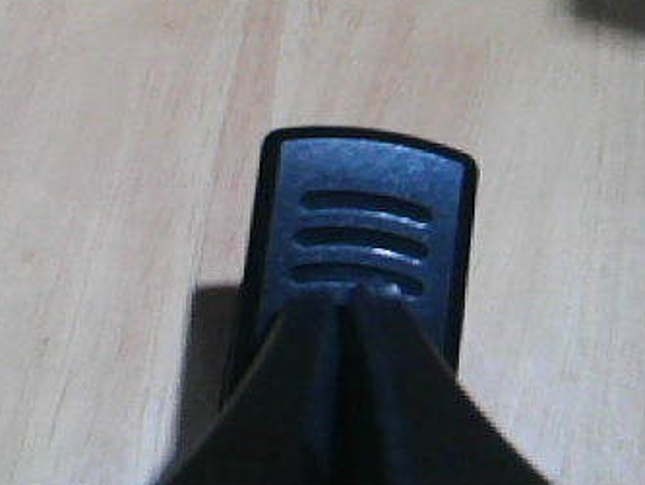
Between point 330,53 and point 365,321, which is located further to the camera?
point 330,53

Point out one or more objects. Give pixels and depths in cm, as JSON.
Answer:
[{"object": "stapler", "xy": [370, 200], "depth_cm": 12.5}]

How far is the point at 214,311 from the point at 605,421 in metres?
0.086

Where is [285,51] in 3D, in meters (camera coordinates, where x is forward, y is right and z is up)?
(0.234, -0.009, 0.047)

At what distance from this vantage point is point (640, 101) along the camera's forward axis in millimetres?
237

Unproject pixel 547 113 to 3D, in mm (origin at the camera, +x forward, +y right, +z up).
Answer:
(233, 55, 31)

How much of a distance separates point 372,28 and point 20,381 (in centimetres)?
11.6

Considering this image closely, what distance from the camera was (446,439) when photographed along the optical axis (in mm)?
85

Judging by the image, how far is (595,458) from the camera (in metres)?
0.205

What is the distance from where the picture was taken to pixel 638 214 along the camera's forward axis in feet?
0.739

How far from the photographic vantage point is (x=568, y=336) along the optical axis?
0.214m

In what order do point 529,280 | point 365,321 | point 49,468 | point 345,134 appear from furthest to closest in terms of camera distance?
1. point 529,280
2. point 49,468
3. point 345,134
4. point 365,321

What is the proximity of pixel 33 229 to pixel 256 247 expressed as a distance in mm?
102

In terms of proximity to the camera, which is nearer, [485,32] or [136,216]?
[136,216]

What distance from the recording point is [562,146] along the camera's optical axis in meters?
0.230

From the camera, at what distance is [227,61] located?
0.232 meters

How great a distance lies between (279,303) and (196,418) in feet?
0.273

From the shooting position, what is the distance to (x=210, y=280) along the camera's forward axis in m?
0.212
